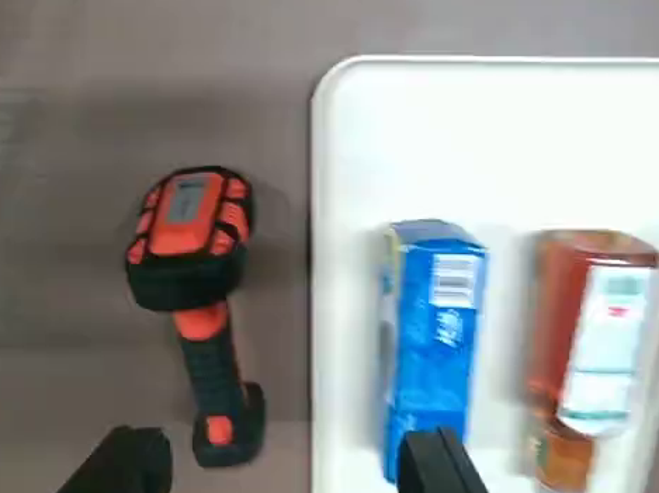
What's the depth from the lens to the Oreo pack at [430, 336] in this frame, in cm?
34.4 centimeters

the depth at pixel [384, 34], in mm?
348 millimeters

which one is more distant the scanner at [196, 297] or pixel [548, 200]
pixel [548, 200]

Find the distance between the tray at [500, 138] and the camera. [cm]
36.4 centimeters

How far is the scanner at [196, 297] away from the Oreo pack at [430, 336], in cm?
14.8 centimeters

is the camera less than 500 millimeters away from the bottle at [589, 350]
yes

